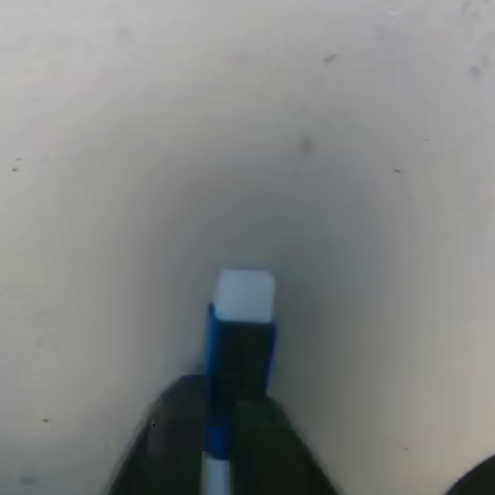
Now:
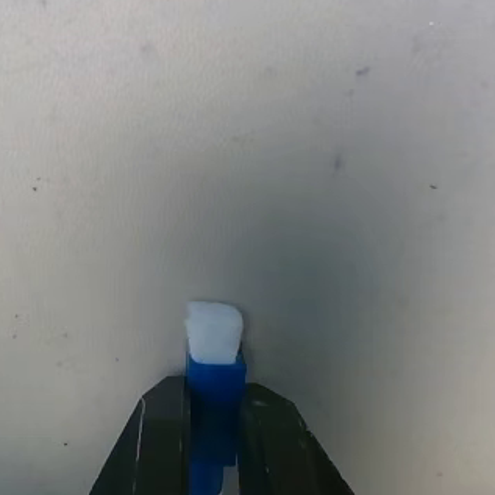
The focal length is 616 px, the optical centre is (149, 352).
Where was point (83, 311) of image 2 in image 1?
[62, 290]
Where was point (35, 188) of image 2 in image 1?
[14, 168]
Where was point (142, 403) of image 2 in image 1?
moved
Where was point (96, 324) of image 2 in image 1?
[74, 302]
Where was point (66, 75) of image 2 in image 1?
[45, 58]
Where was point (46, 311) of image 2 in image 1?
[25, 290]
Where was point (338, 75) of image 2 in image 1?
[306, 62]
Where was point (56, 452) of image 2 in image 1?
[36, 429]
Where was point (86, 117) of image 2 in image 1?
[64, 100]
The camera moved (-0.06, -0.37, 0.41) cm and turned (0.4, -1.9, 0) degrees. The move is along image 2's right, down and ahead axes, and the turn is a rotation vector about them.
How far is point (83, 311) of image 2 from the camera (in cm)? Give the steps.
In image 1: (62, 290)
Lens distortion: small
With the camera's turn undone = (62, 290) rotated by (-0.4, 1.9, 0) degrees = (83, 295)
Disparity in y = 295 - 311 = -16 px
Pixels from centre = 295 - 352 = -57 px
Depth = (focal length * move down - pixels from centre * move ahead) / disparity = (616 * (-0.37) - (-57) * 0.41) / (-16) = (-227.92 - (-23.37)) / (-16) = -204.55 / (-16) = 12.8 cm
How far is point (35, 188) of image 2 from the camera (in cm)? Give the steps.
In image 1: (14, 168)
Lens distortion: small
With the camera's turn undone = (14, 168) rotated by (-0.4, 1.9, 0) degrees = (36, 174)
Disparity in y = 174 - 188 = -14 px
Pixels from centre = 174 - 352 = -178 px
Depth = (focal length * move down - pixels from centre * move ahead) / disparity = (616 * (-0.37) - (-178) * 0.41) / (-14) = (-227.92 - (-72.98)) / (-14) = -154.94 / (-14) = 11.1 cm
